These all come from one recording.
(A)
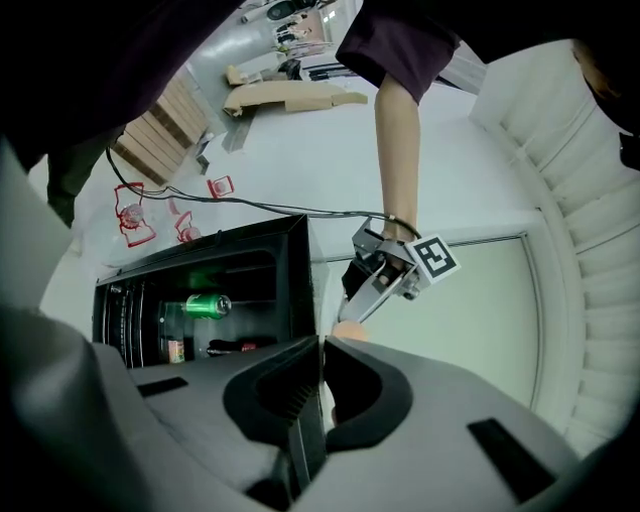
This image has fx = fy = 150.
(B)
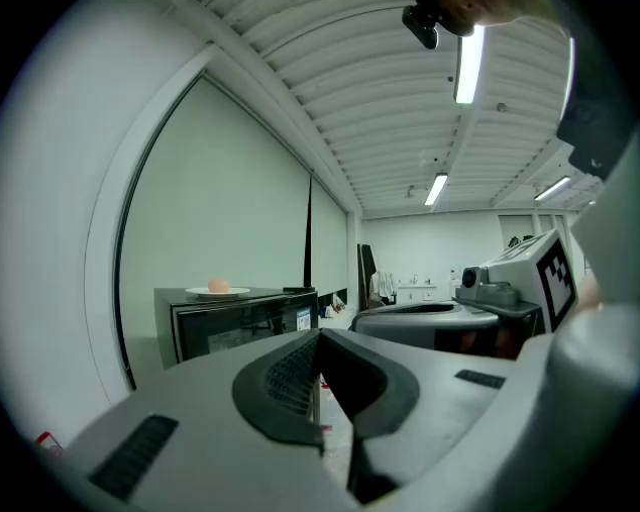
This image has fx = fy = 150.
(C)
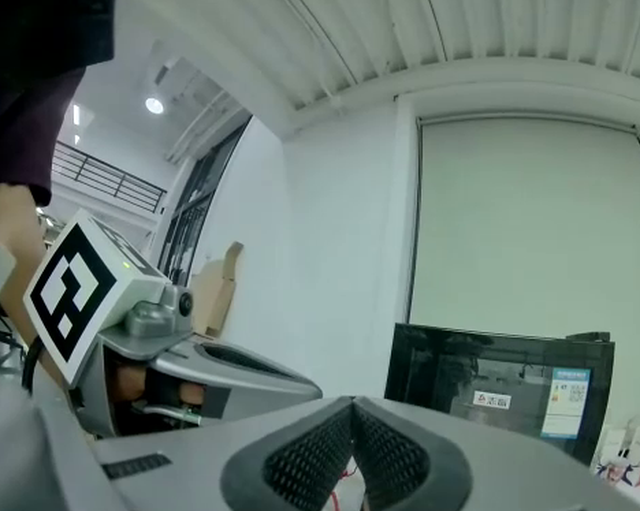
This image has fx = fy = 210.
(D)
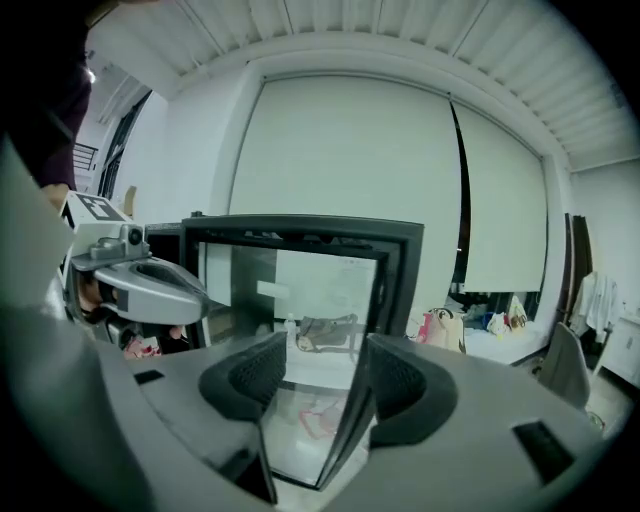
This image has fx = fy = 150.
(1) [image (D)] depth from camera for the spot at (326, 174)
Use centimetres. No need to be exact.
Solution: Somewhere near 93 centimetres.
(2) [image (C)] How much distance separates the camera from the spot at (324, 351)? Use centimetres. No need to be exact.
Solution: Roughly 102 centimetres.
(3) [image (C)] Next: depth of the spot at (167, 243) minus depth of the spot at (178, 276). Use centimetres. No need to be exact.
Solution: The spot at (167, 243) is 98 centimetres farther back.
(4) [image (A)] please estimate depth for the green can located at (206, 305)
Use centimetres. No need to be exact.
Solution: Around 29 centimetres.
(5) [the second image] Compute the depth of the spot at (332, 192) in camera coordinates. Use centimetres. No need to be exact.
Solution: The spot at (332, 192) sits about 275 centimetres away.
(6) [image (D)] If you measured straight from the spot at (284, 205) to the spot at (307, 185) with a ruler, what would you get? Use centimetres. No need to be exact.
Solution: Roughly 20 centimetres.
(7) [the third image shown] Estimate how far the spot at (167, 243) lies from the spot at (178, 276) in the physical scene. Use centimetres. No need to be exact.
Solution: Around 153 centimetres.
